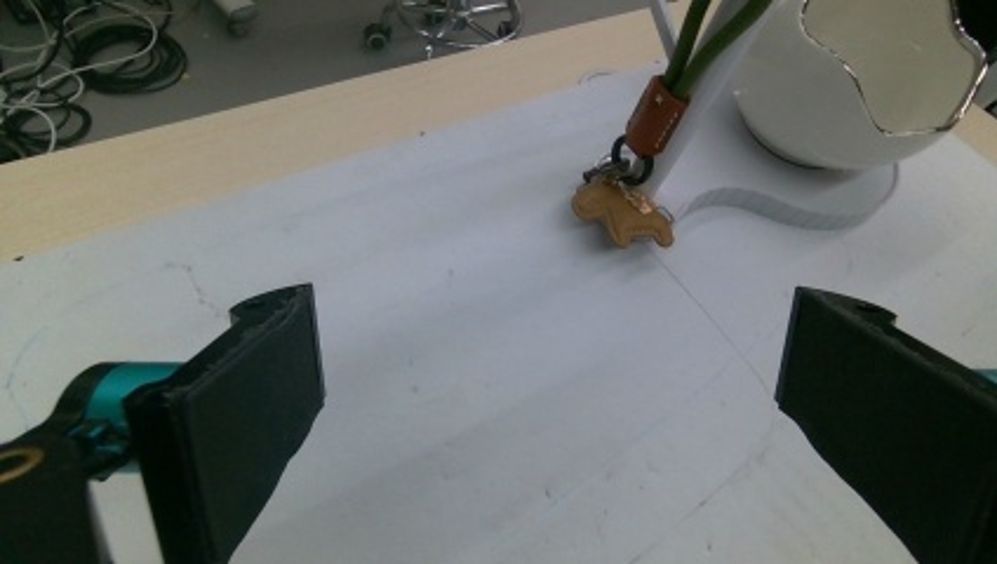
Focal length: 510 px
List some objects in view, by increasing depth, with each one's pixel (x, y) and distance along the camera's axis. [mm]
1. white ceramic cup: [824, 83], 266 mm
2. brown animal keychain: [629, 215], 272 mm
3. black cable: [71, 123], 1039 mm
4. black cable: [165, 62], 1163 mm

